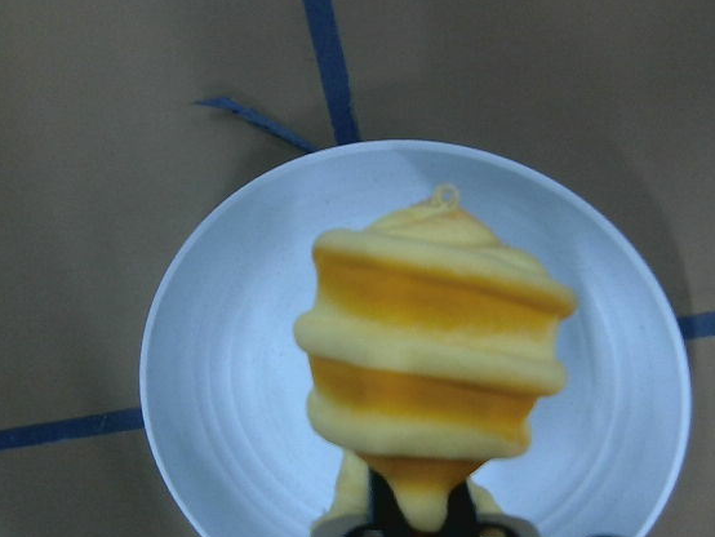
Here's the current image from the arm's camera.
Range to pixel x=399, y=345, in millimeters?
Roughly 123 mm.
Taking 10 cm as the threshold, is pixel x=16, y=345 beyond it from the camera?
yes
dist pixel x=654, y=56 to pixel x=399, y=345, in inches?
Roughly 5.9 in in a straight line.
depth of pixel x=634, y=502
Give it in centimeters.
I'd say 21.8 cm.
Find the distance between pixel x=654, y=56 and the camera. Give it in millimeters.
About 201 mm.
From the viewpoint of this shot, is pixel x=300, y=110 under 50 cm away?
yes
